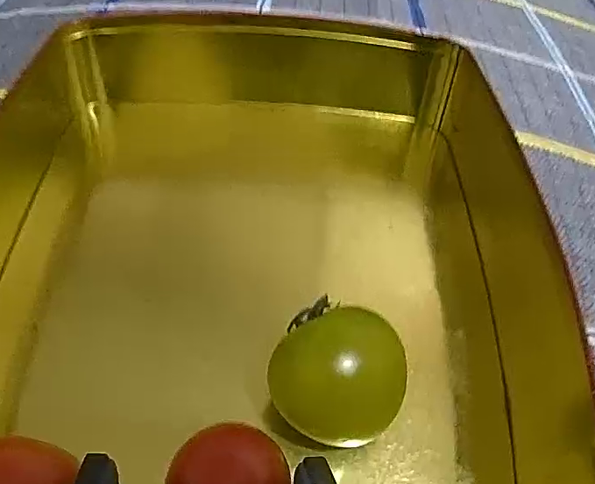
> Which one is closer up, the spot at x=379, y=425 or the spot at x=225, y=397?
spot at x=379, y=425
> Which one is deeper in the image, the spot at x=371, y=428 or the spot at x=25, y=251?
spot at x=25, y=251
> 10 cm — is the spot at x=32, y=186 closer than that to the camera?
nope
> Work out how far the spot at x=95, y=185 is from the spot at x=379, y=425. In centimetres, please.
14
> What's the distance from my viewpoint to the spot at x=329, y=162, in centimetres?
23
